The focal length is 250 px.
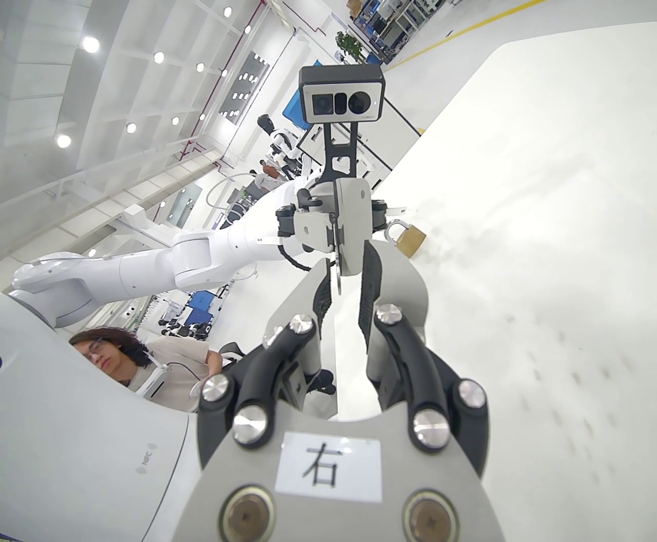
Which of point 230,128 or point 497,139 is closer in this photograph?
point 497,139

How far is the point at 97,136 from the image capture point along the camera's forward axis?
11.818 feet

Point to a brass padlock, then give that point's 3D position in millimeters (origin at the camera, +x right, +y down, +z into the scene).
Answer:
(408, 239), at (117, -27, 376)

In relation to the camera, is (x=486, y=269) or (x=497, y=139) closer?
(x=486, y=269)

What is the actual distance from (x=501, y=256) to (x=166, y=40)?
5.800 meters

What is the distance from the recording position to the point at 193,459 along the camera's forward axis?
339 mm

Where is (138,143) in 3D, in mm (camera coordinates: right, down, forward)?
(-3888, -2269, 4612)

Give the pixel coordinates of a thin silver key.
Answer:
(337, 274)

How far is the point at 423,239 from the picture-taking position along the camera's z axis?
1.237 feet

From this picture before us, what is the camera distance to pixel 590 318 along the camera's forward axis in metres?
0.164

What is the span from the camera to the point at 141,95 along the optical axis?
397.8 centimetres

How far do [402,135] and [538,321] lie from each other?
2.288m

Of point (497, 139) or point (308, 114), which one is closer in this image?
point (308, 114)

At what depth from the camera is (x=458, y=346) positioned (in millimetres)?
245

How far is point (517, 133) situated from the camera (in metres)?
0.318

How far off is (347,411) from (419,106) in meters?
3.326

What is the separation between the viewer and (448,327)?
26.5 cm

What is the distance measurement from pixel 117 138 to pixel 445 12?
242.88 inches

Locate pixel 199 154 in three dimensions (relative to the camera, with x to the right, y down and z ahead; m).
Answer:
(-3.318, -2.547, 5.921)
